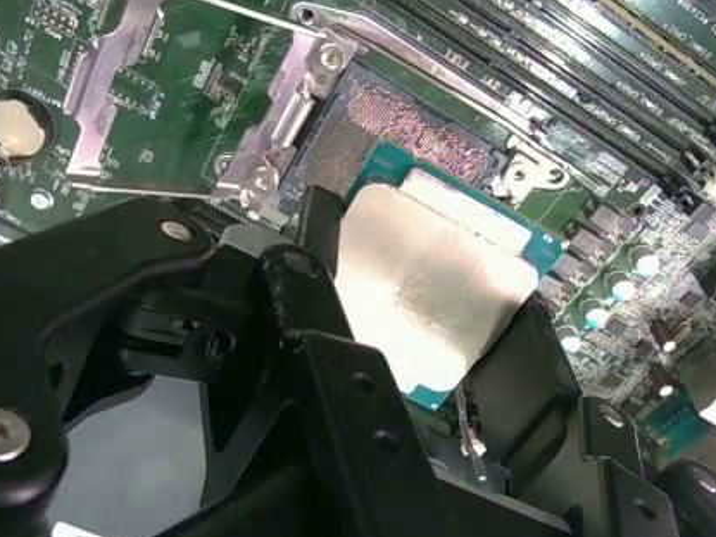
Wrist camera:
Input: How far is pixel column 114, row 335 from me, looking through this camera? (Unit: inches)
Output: 3.9
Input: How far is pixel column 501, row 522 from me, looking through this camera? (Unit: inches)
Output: 3.4
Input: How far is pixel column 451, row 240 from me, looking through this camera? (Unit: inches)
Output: 5.4
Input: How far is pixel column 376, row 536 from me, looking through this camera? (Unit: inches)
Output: 2.5
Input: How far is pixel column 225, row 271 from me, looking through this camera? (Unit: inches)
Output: 4.4
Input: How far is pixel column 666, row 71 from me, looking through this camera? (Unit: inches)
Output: 8.2
